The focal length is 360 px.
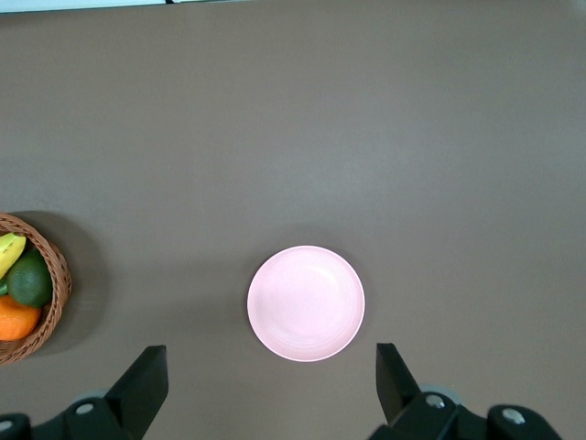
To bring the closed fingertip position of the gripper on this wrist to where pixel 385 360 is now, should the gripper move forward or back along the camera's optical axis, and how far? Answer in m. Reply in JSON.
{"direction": "back", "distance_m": 0.032}

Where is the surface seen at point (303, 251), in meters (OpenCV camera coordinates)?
(0.014, 0.051, 0.602)

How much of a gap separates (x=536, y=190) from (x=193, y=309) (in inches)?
25.01

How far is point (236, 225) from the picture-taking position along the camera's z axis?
24.09 inches

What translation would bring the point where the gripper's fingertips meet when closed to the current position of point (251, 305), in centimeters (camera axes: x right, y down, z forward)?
(-6.3, 8.2, 43.3)

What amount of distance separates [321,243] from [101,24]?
0.530m

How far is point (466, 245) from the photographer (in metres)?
0.619

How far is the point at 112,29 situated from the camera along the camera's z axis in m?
0.598

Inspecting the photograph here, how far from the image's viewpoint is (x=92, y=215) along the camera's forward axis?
23.95 inches

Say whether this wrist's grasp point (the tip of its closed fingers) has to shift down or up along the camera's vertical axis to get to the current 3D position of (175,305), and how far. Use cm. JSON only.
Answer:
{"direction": "down", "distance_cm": 8.7}

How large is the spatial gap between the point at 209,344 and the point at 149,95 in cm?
44.1

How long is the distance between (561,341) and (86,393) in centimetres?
85.0

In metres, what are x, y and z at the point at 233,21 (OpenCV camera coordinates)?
(-0.106, -0.341, 0.600)

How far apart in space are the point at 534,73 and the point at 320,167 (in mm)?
407

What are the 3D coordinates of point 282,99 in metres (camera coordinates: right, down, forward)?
(-0.022, -0.208, 0.605)

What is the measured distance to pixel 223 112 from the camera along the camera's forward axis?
0.605 m

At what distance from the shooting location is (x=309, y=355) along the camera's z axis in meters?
0.601

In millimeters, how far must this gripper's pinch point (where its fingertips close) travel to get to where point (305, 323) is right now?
462

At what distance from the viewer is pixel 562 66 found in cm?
60.9

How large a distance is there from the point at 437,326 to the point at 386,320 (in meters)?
0.091

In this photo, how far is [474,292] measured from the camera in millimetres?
622

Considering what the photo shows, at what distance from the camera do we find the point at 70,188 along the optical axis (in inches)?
23.86
